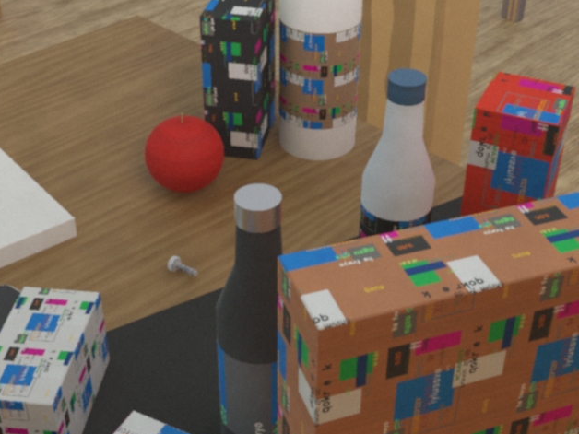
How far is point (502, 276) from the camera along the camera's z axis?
427mm

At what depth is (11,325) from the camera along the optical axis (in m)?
0.725

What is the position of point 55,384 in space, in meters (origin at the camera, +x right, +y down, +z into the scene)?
(-0.166, 0.119, 0.675)

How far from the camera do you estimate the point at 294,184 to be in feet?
3.345

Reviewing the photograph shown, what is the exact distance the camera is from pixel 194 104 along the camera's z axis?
1.161 meters

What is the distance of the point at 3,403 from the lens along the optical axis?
2.178ft

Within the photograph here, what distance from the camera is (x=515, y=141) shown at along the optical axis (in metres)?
0.760

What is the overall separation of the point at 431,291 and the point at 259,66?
2.046 feet

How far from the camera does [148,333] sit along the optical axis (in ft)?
2.719

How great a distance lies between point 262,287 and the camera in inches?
24.15

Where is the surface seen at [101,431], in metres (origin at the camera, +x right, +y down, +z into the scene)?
(-0.145, 0.166, 0.738)

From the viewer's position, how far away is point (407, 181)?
75.3 centimetres

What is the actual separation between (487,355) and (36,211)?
1.973ft

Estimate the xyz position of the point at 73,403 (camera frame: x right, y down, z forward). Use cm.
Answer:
(-16.1, 13.8, 70.7)

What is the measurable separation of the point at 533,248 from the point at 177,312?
0.465 metres
